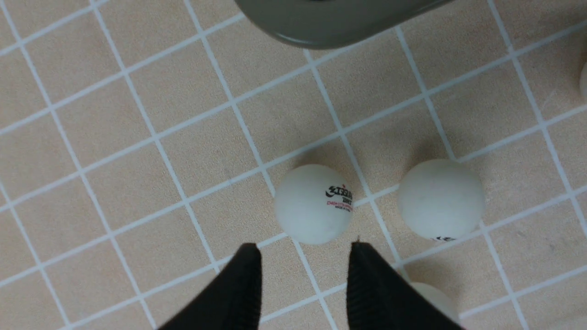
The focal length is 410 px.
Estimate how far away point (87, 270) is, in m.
0.25
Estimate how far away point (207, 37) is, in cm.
23.0
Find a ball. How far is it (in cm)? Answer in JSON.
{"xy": [312, 194], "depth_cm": 19.4}
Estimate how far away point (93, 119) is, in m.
0.24
